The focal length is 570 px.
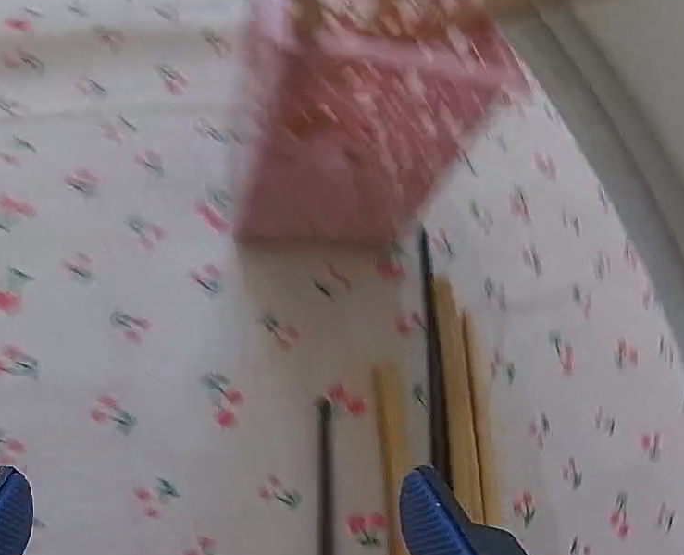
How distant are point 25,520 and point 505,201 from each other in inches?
9.66

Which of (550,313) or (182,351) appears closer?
(182,351)

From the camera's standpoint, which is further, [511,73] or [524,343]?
[524,343]

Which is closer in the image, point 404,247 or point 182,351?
point 182,351

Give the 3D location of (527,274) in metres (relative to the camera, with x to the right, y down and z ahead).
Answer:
(0.086, -0.003, 0.254)

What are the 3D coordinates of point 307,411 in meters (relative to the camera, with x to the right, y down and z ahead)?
(-0.011, 0.046, 0.192)

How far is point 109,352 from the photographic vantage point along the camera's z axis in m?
0.180

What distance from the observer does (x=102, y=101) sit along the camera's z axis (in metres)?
0.231

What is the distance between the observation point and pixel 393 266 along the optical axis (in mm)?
232

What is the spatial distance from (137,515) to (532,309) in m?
0.182

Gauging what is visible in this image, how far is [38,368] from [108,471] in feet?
0.141

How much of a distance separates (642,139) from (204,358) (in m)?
0.808

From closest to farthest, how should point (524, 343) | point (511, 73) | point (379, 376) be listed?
point (511, 73), point (379, 376), point (524, 343)

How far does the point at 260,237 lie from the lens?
21.6 centimetres

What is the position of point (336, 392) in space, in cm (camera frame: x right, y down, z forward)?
(-0.1, 4.0, 19.9)

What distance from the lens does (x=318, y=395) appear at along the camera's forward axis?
0.643ft

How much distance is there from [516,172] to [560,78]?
682mm

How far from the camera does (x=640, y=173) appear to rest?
794mm

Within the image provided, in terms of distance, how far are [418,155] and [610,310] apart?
0.146 meters

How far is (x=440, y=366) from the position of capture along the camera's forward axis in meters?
0.214

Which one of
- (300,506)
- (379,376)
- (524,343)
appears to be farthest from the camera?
(524,343)

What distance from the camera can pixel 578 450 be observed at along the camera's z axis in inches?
8.62

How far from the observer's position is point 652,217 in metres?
0.754
